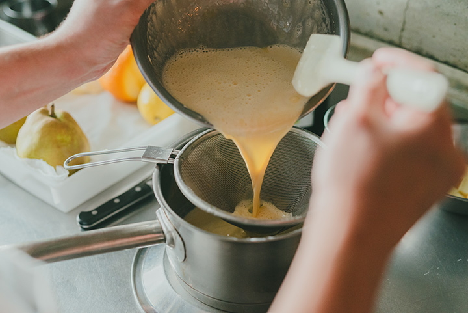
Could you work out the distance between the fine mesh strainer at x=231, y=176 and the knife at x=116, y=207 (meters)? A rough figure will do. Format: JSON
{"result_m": 0.13}
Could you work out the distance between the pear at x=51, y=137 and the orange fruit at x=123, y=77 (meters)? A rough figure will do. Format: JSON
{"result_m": 0.16}
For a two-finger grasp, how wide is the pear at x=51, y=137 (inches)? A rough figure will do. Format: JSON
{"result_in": 3}
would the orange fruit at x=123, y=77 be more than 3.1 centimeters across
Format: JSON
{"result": true}
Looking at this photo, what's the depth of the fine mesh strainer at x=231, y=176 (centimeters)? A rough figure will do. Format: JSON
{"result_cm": 80}
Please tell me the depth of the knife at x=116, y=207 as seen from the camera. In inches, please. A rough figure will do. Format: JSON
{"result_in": 31}
